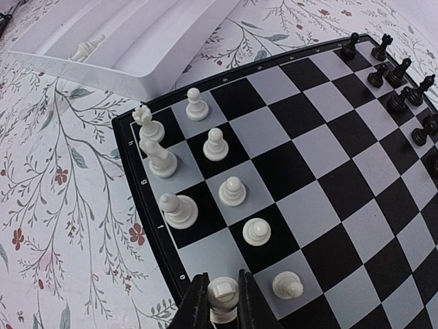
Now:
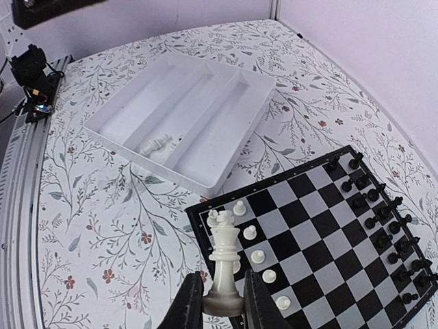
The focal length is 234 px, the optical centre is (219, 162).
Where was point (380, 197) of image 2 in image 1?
[424, 102]
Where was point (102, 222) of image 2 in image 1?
[16, 162]
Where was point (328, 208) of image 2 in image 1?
[354, 109]
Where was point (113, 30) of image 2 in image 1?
out of view
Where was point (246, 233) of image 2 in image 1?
[209, 148]
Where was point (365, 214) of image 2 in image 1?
[409, 123]
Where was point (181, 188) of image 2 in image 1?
[114, 96]
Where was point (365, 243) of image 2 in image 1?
[416, 168]
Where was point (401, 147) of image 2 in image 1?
[429, 52]
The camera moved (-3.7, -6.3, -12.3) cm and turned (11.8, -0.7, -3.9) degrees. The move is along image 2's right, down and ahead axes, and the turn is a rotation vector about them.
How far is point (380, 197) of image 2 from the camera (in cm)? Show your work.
In image 1: (424, 102)
Lens distortion: too large to triangulate
Depth: about 29.0 cm
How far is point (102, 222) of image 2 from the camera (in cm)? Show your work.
In image 1: (16, 162)
Lens distortion: too large to triangulate
Depth: about 29.6 cm
